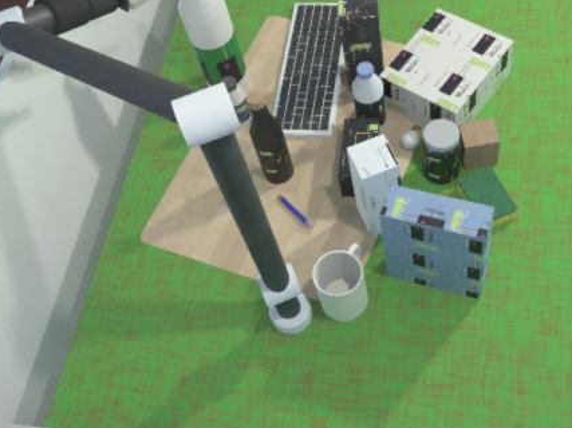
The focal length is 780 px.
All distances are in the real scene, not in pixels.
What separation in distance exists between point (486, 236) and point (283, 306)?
357mm

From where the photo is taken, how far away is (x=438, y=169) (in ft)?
4.621

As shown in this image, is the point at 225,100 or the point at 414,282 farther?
the point at 414,282

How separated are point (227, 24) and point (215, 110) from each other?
2.374ft

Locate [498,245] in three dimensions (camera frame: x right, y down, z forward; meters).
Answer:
(0.383, 0.056, 1.374)

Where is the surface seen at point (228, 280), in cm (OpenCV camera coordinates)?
(-10.5, 12.2, 143.4)

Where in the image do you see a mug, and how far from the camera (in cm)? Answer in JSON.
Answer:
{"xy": [339, 280], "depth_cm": 138.9}

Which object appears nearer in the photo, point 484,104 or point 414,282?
point 414,282

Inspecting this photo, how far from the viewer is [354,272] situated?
1351 mm

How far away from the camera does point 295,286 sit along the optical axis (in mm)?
1242

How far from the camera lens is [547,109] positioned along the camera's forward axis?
1.504m

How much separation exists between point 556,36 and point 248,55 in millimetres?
654

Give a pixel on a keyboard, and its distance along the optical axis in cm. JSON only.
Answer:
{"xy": [311, 72], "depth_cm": 163.0}

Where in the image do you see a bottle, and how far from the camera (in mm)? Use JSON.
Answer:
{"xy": [268, 141], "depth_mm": 1403}

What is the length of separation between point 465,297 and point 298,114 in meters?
0.515

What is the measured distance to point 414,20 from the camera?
167.9cm

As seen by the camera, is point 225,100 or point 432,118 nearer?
point 225,100

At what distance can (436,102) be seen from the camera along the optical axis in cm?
144.0

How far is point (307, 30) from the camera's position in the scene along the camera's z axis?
5.563 ft

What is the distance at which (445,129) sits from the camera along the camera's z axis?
1.375 meters
